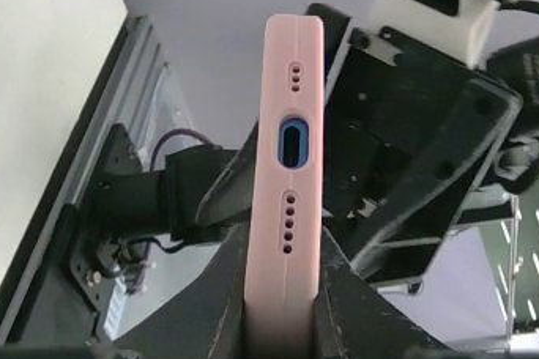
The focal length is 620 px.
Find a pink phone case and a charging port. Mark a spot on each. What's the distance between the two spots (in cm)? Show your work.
Pink phone case: pixel (281, 265), depth ≈ 10.5 cm
Charging port: pixel (292, 155), depth ≈ 11.9 cm
Difference in the image plane ≈ 1.9 cm
Depth difference = 11.9 - 10.5 = 1.4 cm
Distance = √(difference in the image plane² + depth difference²) = √(1.9² + 1.4²) = 2.4 cm
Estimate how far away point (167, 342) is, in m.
0.079
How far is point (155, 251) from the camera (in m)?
0.711
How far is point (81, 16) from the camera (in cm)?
61.1
